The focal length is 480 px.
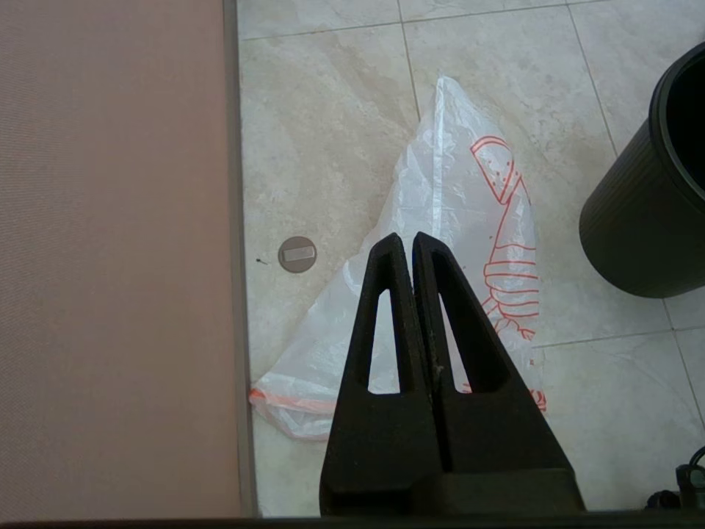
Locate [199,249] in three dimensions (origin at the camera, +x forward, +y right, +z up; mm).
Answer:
(545, -172, 17)

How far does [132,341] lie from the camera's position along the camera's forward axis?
379 millimetres

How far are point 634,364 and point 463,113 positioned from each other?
1.372ft

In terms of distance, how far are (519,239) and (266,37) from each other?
0.628m

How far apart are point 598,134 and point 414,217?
1.409 feet

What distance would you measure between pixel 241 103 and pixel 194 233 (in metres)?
0.387

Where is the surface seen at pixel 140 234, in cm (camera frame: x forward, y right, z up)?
(41.0, -17.9, 2.5)

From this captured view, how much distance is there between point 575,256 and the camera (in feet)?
2.344

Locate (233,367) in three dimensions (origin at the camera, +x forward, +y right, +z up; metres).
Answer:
(0.605, -0.149, -0.129)

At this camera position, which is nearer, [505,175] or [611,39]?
[505,175]

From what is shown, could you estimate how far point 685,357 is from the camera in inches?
25.60

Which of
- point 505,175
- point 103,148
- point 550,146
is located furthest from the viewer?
point 550,146

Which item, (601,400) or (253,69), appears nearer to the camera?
(601,400)

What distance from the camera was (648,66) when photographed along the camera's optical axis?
0.854 metres

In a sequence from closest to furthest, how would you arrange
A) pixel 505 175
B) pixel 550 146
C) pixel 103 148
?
pixel 103 148
pixel 505 175
pixel 550 146

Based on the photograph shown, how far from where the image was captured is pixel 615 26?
0.894m

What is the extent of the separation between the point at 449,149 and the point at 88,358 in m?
0.432

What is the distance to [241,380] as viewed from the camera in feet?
2.069

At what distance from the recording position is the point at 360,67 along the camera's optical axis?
86.8cm

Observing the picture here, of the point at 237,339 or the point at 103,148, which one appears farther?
the point at 237,339

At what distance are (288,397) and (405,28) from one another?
27.76 inches

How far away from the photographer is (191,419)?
0.468 m

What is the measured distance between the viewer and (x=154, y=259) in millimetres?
433
